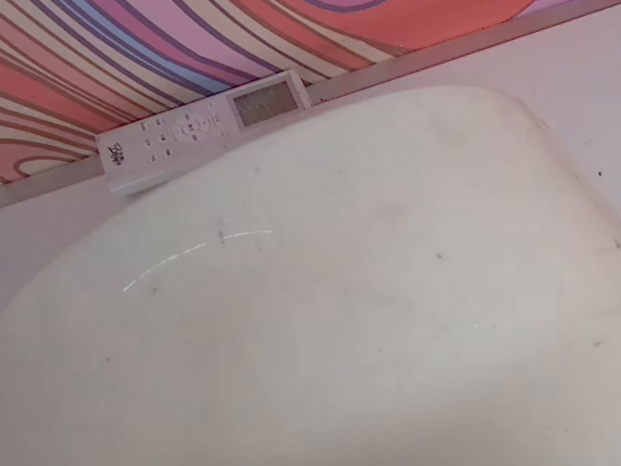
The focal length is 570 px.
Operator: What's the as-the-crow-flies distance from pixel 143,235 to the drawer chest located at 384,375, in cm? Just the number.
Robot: 6.9
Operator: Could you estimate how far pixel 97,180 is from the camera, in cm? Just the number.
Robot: 47.7
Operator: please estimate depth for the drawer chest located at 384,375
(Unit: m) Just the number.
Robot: 0.121
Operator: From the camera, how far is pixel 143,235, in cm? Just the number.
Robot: 15.4
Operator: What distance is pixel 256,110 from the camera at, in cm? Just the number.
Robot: 46.2
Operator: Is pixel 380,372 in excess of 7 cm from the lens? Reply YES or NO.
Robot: YES
